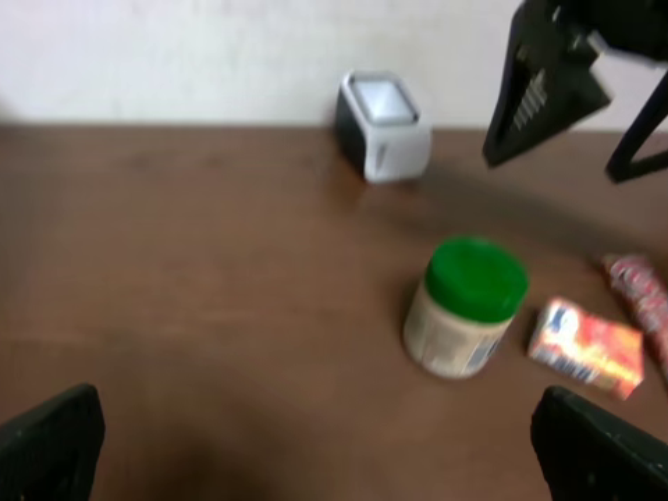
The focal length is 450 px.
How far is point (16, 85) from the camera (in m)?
0.514
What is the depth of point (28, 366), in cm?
29.6
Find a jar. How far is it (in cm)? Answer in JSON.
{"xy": [472, 287], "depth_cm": 28.7}
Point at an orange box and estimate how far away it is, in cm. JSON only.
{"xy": [583, 345], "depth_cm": 33.7}
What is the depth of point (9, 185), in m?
0.439
